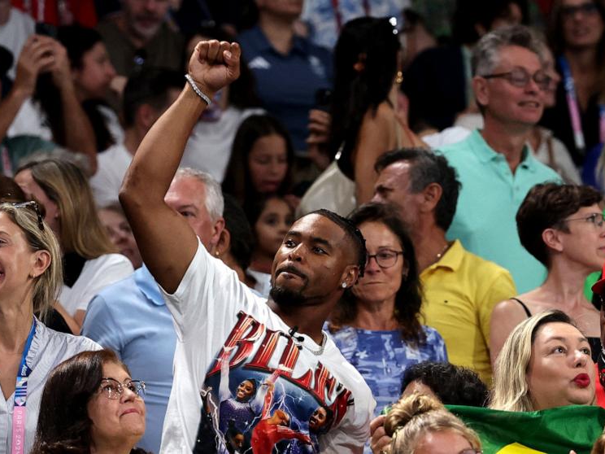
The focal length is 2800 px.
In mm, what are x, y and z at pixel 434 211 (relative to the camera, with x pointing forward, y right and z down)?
(13313, 629, -76)

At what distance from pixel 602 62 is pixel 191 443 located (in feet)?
33.7

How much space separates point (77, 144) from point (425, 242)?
3629 mm

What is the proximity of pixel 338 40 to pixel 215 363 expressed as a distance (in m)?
5.68

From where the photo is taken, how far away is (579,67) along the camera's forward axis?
18899 mm

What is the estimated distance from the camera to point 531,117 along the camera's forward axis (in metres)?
14.8

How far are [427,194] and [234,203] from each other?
0.91 metres

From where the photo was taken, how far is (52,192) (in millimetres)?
12704

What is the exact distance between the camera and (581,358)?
1014 centimetres

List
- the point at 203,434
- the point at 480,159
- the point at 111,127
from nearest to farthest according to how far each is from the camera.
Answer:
the point at 203,434 < the point at 480,159 < the point at 111,127

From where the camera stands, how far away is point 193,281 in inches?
354

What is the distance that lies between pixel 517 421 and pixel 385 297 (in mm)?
1970

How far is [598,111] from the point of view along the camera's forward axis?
1841 cm

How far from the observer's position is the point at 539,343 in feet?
33.6

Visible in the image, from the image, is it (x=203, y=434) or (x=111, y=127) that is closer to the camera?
(x=203, y=434)

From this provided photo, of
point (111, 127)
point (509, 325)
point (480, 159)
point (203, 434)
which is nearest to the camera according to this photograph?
point (203, 434)

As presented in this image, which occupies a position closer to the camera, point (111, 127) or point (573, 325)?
point (573, 325)

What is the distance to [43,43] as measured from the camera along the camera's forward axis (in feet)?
52.6

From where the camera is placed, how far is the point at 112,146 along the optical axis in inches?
660

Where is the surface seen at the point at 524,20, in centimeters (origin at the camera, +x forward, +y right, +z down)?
(1839, 146, -136)

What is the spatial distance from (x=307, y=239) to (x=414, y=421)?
1.36 metres

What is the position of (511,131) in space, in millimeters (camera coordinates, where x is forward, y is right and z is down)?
(14791, 1108, -506)

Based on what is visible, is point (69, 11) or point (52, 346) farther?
point (69, 11)
